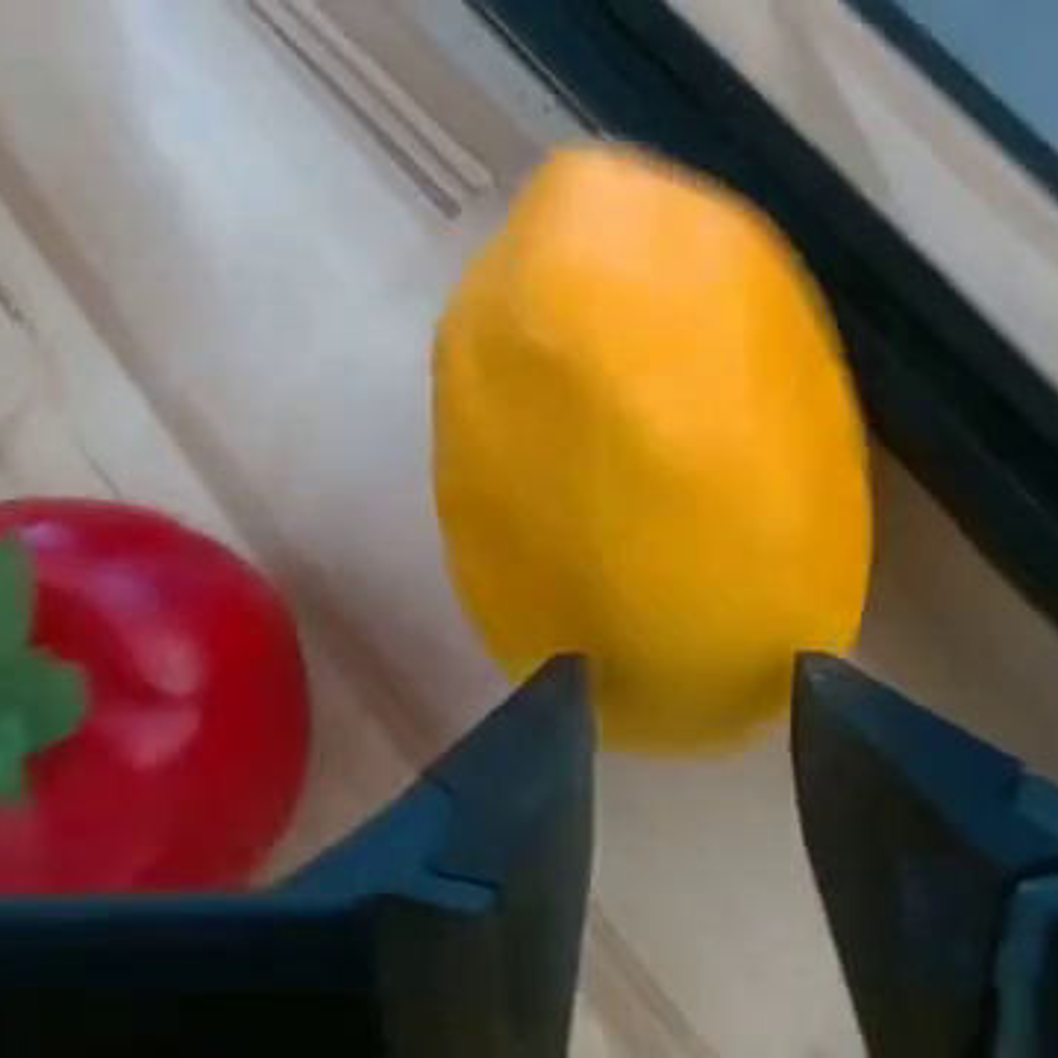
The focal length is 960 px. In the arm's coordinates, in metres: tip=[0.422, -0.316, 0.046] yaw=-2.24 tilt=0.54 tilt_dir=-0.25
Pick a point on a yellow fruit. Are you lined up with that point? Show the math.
Yellow fruit: pixel (650, 480)
Where the gripper would land: (713, 691)
Gap right in the picture ~ -0.005 m
Gap up in the picture ~ 0.023 m
Picture right, in the arm's axes = (cos(yaw), sin(yaw)) = (cos(-2.24), sin(-2.24)) = (-0.620, -0.784)
Picture up, in the arm's axes = (-sin(yaw), cos(yaw)) = (0.784, -0.620)
Move = gap right * picture right + gap up * picture up = -0.005 * (-0.620, -0.784) + 0.023 * (0.784, -0.620) = (0.021, -0.010) m
Goal = tip + move = (0.422, -0.316) + (0.021, -0.010) = (0.443, -0.326) m
Length of the move = sqrt(0.021**2 + (-0.010)**2) = 0.023 m
Lined up (within 0.02 m)? 0.023 >= 0.02, so no
